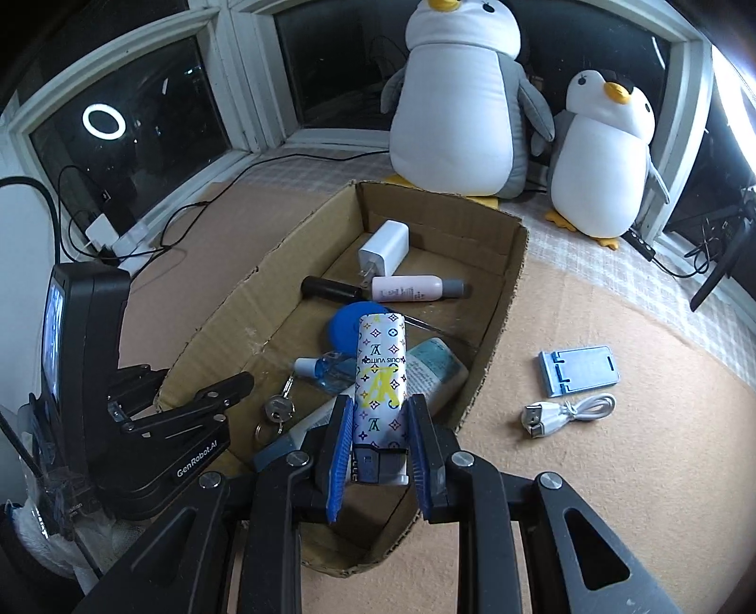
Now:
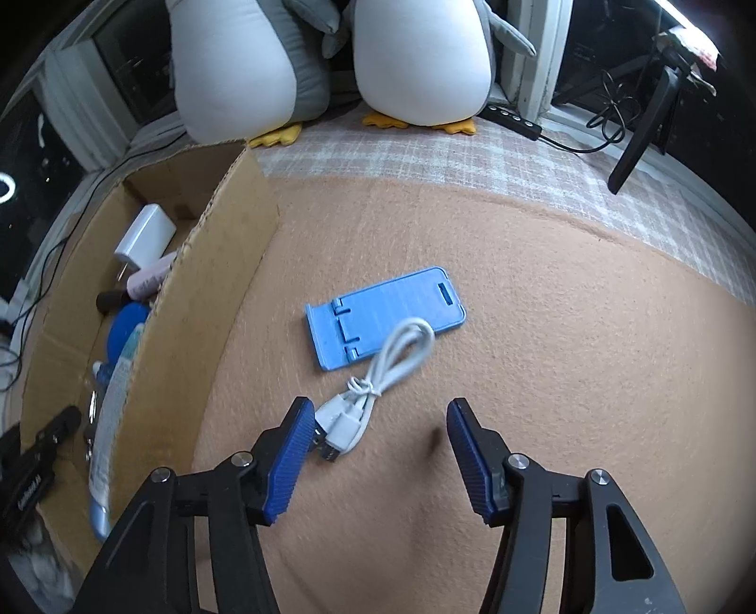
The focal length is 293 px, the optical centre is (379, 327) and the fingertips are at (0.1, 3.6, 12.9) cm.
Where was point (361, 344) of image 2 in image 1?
[570, 384]
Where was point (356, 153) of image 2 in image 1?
[546, 244]
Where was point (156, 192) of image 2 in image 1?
[389, 211]
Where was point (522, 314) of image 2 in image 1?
[642, 383]
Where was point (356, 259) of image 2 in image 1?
[561, 328]
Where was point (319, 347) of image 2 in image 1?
[550, 380]
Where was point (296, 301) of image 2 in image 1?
[526, 346]
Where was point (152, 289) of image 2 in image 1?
[405, 298]
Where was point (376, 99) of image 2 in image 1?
[563, 205]
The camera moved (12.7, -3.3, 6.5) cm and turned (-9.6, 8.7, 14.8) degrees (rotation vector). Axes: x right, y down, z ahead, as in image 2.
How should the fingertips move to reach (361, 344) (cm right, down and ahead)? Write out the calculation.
Match in image 1: (570, 384)
Lens distortion: too large to triangulate
Estimated depth: about 14.3 cm
Right of the camera = (x - centre x) * depth / focal length = (361 - 379) * 14.3 / 293 = -0.9 cm
Down from the camera = (y - centre y) * depth / focal length = (344 - 327) * 14.3 / 293 = 0.8 cm
Offset = (right, down, depth) - fingertips = (-0.9, 0.8, 14.3) - (0.1, 3.6, 12.9) = (-1.0, -2.8, 1.4) cm
If I closed now, would that point be between the fingertips? no
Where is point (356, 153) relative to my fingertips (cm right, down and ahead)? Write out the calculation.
Match in image 1: (546, 244)
Lens distortion: too large to triangulate
Estimated depth: about 21.3 cm
Right of the camera: about -2.0 cm
Down from the camera: about -14.6 cm
Offset = (right, down, depth) - fingertips = (-2.0, -14.6, 21.3) - (0.1, 3.6, 12.9) = (-2.1, -18.2, 8.4) cm
If I closed now, would that point be between the fingertips? no
